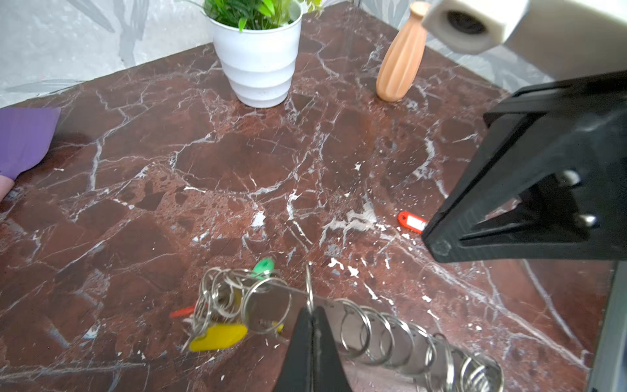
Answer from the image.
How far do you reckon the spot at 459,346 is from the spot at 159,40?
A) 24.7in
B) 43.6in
A
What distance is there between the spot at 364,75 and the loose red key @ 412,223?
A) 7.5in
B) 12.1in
B
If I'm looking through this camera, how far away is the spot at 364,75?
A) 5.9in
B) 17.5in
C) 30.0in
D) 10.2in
B
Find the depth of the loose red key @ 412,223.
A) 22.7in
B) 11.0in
B
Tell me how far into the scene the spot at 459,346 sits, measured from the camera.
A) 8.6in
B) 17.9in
A
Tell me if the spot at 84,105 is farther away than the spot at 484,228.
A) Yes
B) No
A
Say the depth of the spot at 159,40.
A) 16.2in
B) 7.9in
A
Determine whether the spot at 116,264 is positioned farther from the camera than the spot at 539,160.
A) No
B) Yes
B
